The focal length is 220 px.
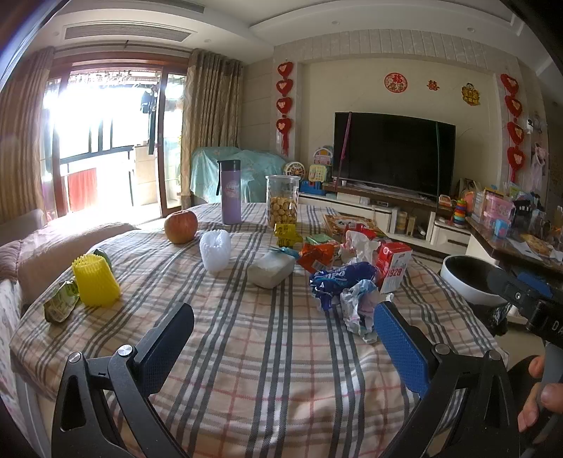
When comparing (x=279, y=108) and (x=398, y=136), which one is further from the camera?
(x=279, y=108)

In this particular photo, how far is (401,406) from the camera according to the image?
0.479ft

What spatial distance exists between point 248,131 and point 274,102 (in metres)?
0.652

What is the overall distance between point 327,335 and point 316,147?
94.77 inches

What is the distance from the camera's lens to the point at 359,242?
0.384 metres

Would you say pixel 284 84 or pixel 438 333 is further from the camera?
pixel 284 84

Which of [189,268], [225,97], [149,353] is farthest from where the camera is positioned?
[225,97]

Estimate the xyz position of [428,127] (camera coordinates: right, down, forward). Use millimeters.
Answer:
(1273, -1016, 1421)

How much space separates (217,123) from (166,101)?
89.9 cm

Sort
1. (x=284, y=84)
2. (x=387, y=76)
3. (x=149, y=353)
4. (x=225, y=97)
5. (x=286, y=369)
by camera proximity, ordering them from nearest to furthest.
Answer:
(x=149, y=353)
(x=286, y=369)
(x=387, y=76)
(x=284, y=84)
(x=225, y=97)

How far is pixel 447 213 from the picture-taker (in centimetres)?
146.0

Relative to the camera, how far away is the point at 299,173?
90.78 inches

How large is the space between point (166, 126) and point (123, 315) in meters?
2.820

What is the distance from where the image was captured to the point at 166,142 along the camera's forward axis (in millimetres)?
2224

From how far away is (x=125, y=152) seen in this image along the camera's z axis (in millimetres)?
2672

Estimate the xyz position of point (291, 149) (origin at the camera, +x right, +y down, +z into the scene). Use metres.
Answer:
(0.082, -1.092, 2.418)

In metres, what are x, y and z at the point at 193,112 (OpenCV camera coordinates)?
(-1.102, -1.549, 2.094)

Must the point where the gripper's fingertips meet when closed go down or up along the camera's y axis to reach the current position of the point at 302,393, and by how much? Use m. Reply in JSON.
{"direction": "down", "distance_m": 0.117}

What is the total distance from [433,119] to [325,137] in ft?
4.029

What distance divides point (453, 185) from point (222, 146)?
2.821m

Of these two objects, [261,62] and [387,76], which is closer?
[387,76]

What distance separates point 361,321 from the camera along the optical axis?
241mm

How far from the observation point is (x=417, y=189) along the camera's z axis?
1670mm

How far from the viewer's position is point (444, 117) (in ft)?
4.650

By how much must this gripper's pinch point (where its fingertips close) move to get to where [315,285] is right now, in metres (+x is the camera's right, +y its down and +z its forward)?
(0.041, 0.023, 0.152)

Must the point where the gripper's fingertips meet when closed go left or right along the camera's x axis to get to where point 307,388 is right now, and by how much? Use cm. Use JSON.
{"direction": "right", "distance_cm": 2.3}

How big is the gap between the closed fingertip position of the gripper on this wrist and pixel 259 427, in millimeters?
135
